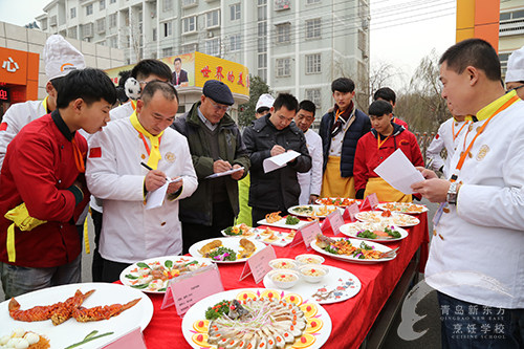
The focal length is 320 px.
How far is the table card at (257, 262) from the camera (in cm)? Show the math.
Endpoints: (271, 245), (240, 280)
Physical size ~ 21.2 cm
Apparent size = sqrt((271 - 240)**2 + (280 - 245)**2) = 47 px
Distance = focal length * physical size / apparent size = 320 * 21.2 / 47 = 144.3 cm
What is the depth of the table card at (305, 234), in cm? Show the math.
Endpoints: (315, 219), (293, 246)
Physical size ~ 21.0 cm
Apparent size = sqrt((315 - 293)**2 + (246 - 219)**2) = 35 px
Distance = focal length * physical size / apparent size = 320 * 21.0 / 35 = 192.0 cm
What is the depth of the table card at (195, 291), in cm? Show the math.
Endpoints: (161, 306), (219, 271)
Physical size ~ 25.2 cm
Apparent size = sqrt((219 - 161)**2 + (306 - 271)**2) = 68 px
Distance = focal length * physical size / apparent size = 320 * 25.2 / 68 = 118.6 cm
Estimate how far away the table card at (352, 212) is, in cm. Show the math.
Endpoints: (354, 201), (345, 219)
Physical size ~ 16.6 cm
Apparent size = sqrt((354 - 345)**2 + (219 - 201)**2) = 20 px
Distance = focal length * physical size / apparent size = 320 * 16.6 / 20 = 265.6 cm
